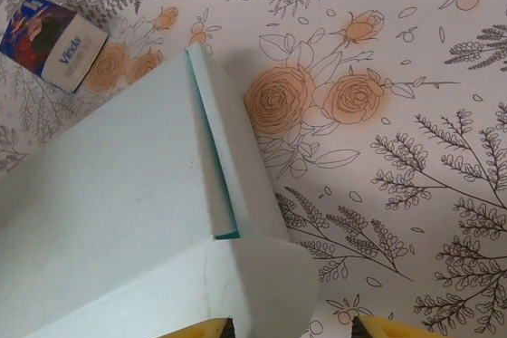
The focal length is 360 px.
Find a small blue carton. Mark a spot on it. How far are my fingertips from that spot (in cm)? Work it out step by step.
Where the fingertips would meet: pixel (294, 333), depth: about 9.3 cm
Small blue carton: pixel (52, 40), depth: about 23.6 cm
Ahead = object depth - fingertip depth = 23.6 - 9.3 = 14.3 cm
Right of the fingertips: about -16.1 cm
Down from the fingertips: about -14.2 cm
Distance = sqrt(ahead^2 + right^2 + down^2) = sqrt(14.3^2 + (-16.1)^2 + (-14.2)^2) = 25.8 cm
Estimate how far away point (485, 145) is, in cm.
13.9
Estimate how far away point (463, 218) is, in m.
0.136
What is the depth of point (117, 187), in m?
0.144
